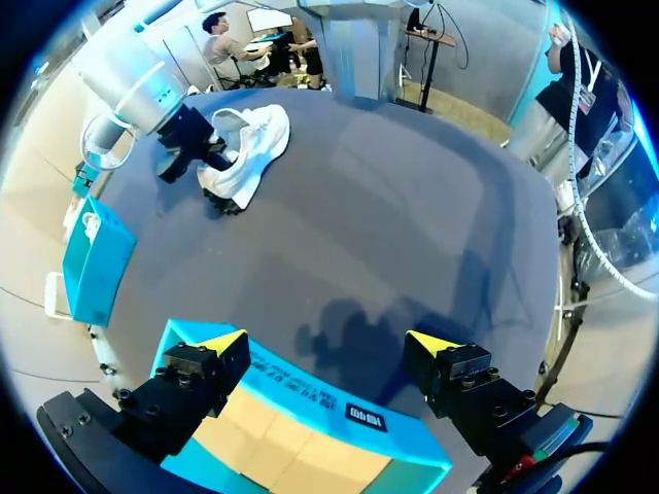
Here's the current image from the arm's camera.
I need to know which is nearer the camera, pixel (399, 117) or pixel (322, 222).
[A] pixel (399, 117)
[B] pixel (322, 222)
[B]

I need to know which is nearer the camera, pixel (402, 301) or pixel (189, 212).
[A] pixel (189, 212)
[B] pixel (402, 301)
[B]

camera to pixel (334, 328) distance pls
[A] 17.5 centimeters
[B] 31.7 centimeters
[B]

Say the depth of pixel (315, 251).
[A] 36.1 centimeters
[B] 23.1 centimeters
[C] 56.4 centimeters
[D] 14.7 centimeters
[A]

how far pixel (504, 297) from pixel (399, 117)
[A] 46.8 centimeters
[B] 95.3 centimeters
[A]

